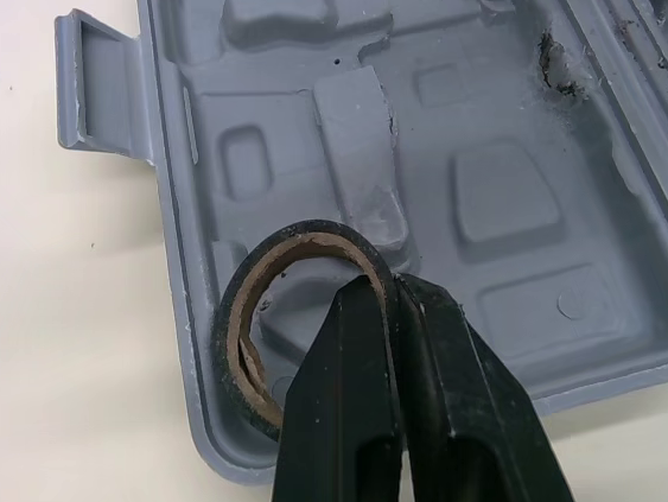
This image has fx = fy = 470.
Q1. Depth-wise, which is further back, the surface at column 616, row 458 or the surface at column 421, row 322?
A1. The surface at column 616, row 458.

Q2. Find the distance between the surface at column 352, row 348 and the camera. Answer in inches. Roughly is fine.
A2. 3 inches.

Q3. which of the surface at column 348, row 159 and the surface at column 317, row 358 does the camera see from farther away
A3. The surface at column 348, row 159.

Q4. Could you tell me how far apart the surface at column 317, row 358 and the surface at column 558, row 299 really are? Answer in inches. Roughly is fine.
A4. 3 inches.

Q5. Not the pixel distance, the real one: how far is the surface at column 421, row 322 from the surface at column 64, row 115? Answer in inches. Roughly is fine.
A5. 4 inches.

